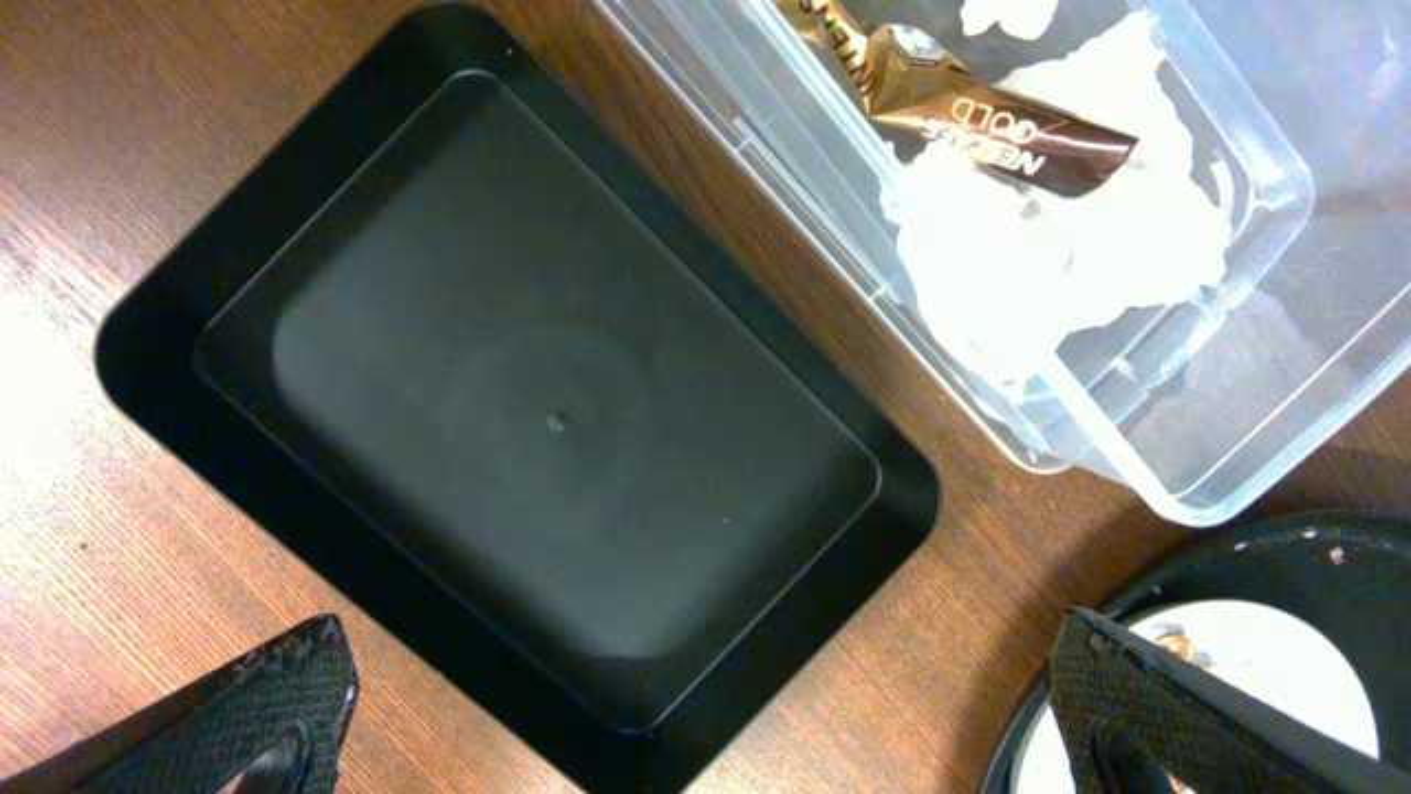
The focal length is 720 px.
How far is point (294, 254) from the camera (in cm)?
28.0
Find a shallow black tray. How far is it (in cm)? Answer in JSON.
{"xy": [448, 349], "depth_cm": 29.1}
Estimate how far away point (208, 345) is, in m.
0.280
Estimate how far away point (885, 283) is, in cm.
30.8
